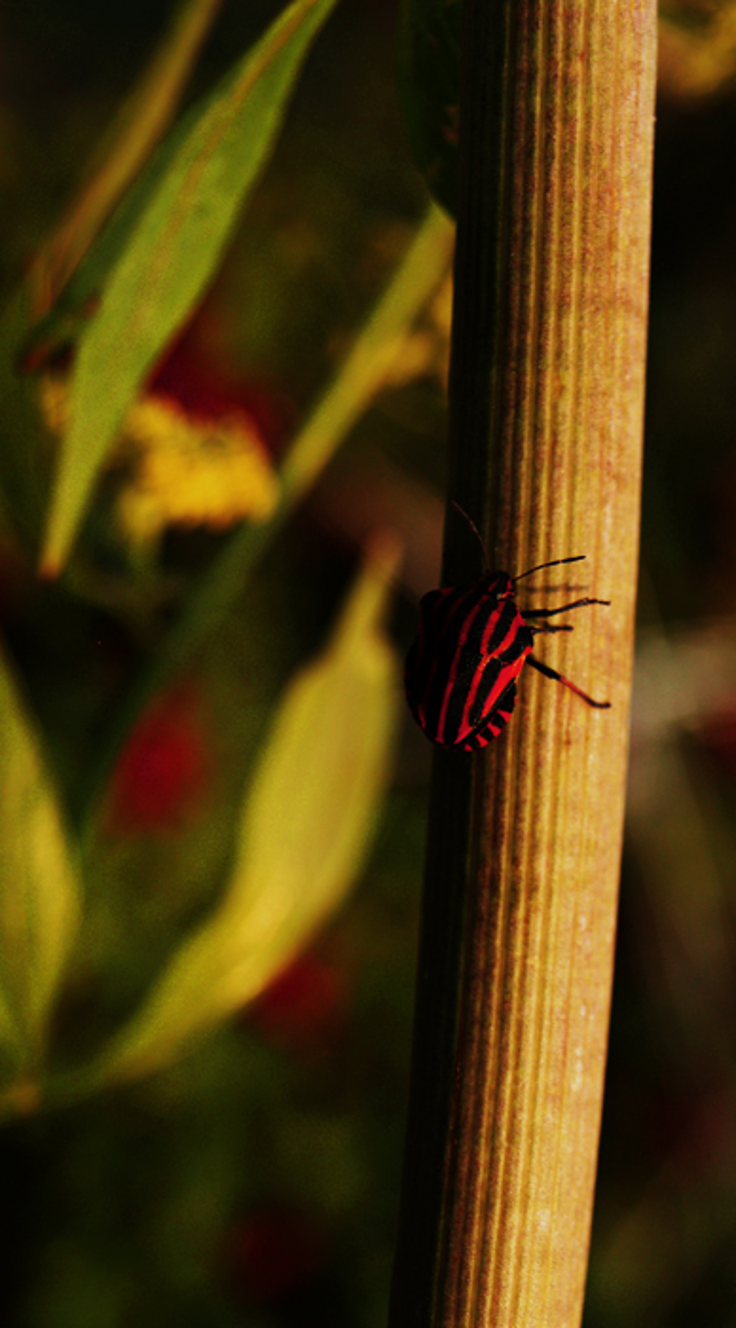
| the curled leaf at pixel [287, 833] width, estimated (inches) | 0.4 |
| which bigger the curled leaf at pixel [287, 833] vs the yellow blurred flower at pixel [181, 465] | curled leaf |
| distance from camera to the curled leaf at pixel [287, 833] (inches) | 4.2 |
